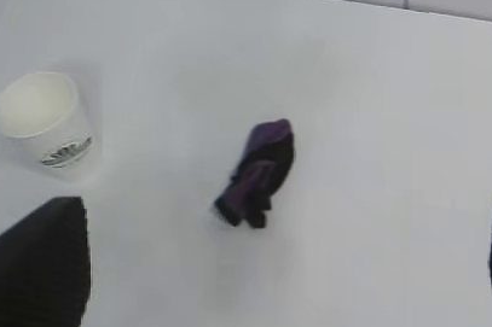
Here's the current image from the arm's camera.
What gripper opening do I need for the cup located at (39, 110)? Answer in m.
0.105 meters.
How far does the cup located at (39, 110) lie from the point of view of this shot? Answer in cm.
63.8 centimeters.
